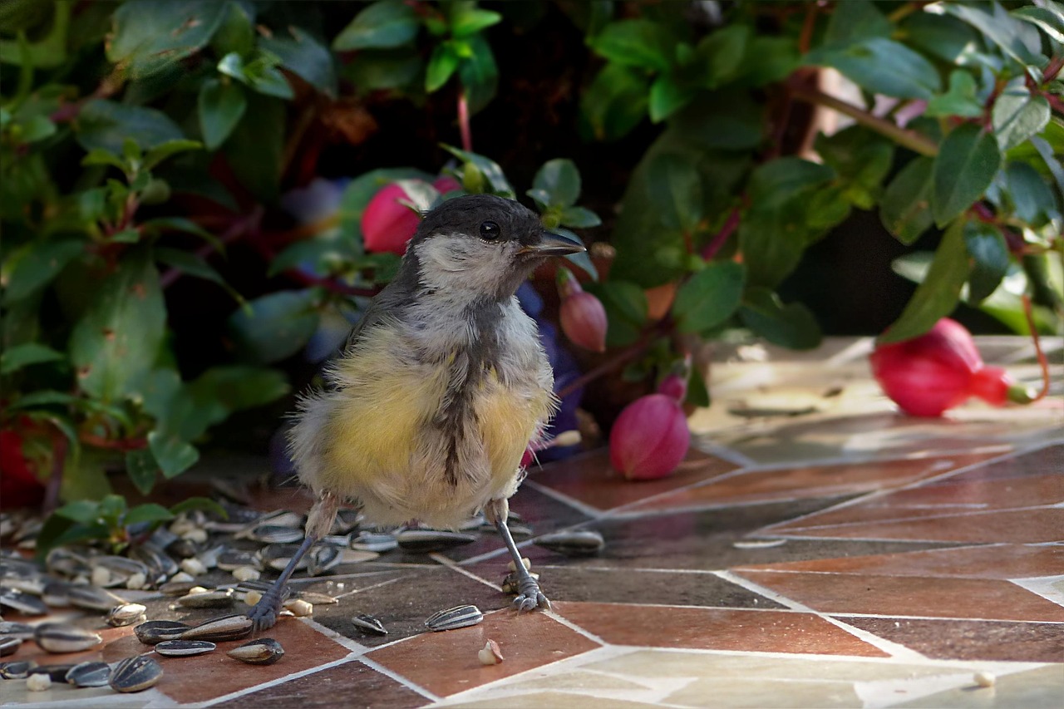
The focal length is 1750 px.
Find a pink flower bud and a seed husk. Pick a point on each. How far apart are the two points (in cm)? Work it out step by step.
Pink flower bud: pixel (941, 372), depth ≈ 38.9 cm
Seed husk: pixel (431, 539), depth ≈ 31.1 cm
Difference across the image ≈ 11.3 cm
Depth difference = 38.9 − 31.1 = 7.8 cm
Distance = √(difference across the image² + depth difference²) = √(11.3² + 7.8²) = 13.7 cm
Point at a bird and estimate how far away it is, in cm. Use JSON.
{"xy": [433, 389], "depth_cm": 26.7}
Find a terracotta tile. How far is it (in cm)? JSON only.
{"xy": [809, 484], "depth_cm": 35.3}
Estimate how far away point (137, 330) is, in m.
0.345
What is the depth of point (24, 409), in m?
0.342
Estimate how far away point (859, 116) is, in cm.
36.7
